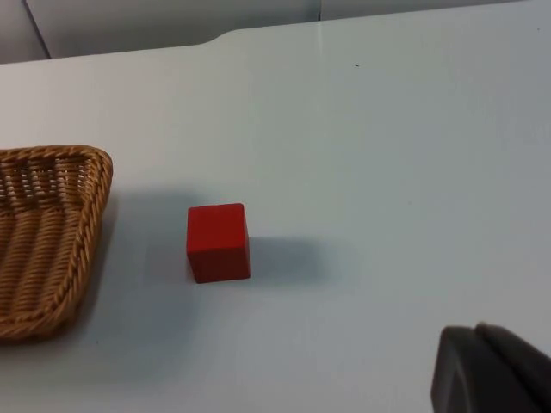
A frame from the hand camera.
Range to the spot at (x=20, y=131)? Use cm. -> Around 63cm.
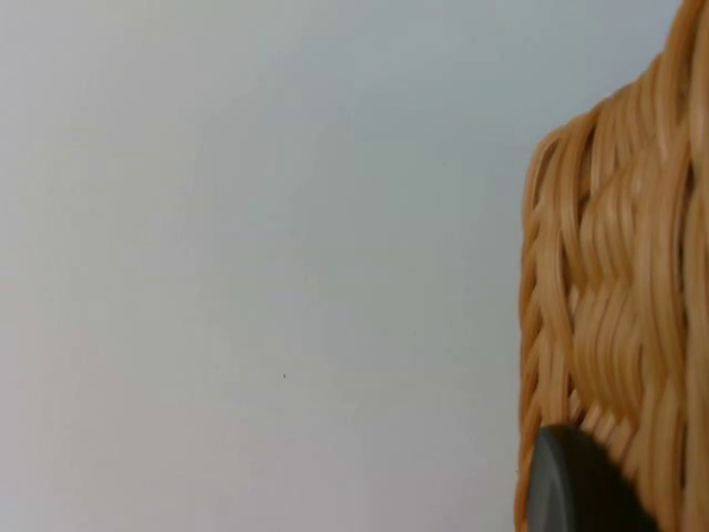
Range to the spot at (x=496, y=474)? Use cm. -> Around 27cm.
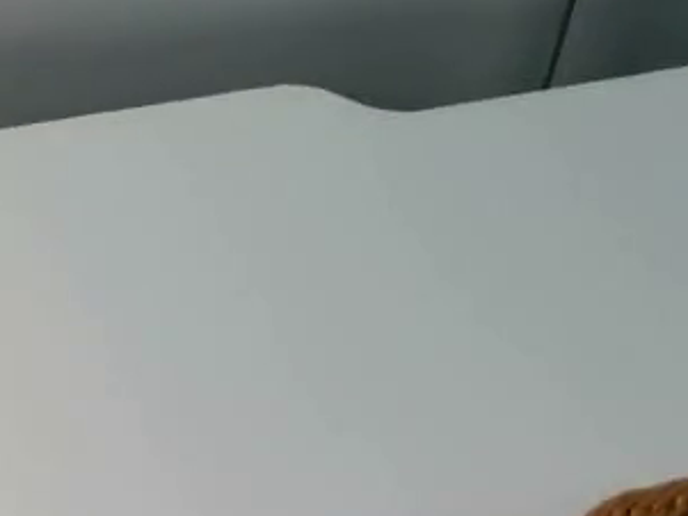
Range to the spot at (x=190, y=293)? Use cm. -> Around 61cm.
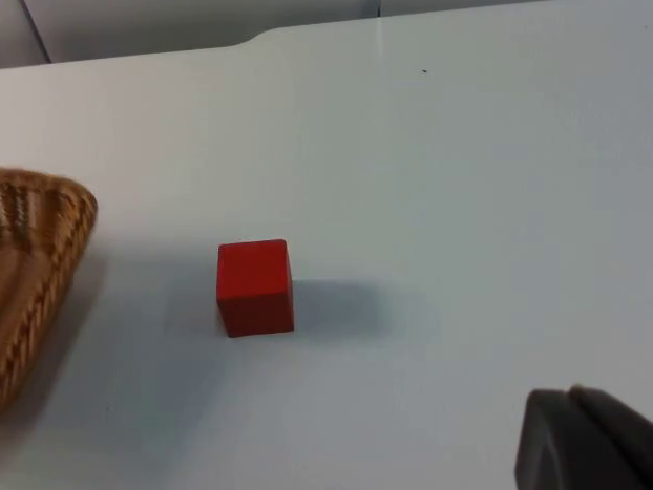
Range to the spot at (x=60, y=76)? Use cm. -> Around 71cm.
